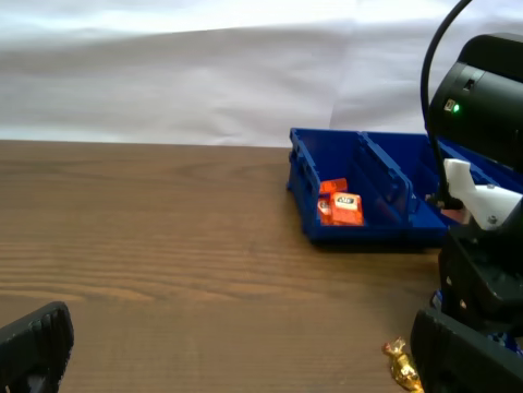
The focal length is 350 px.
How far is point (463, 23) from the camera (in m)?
0.527
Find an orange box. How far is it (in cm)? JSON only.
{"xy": [347, 205], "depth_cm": 41.0}
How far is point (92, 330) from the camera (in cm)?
29.0
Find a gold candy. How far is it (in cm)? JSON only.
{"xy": [405, 376], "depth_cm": 26.6}
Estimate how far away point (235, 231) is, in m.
0.416
